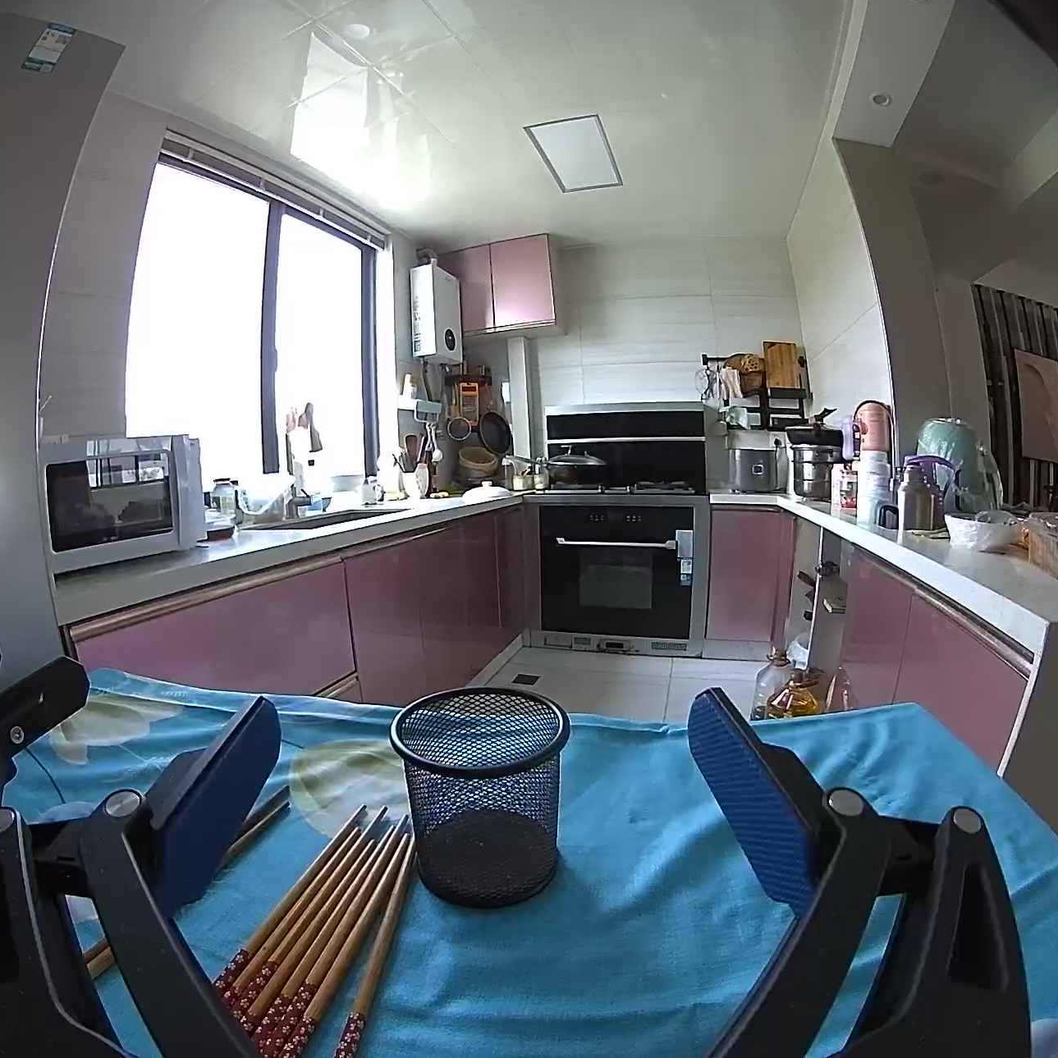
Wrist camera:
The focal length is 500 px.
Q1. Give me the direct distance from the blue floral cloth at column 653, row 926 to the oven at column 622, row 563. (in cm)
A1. 231.7 cm

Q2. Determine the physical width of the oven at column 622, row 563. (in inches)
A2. 33.7 in

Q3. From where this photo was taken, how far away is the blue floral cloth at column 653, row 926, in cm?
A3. 19.6 cm

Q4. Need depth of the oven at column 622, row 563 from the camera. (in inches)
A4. 95.4 in

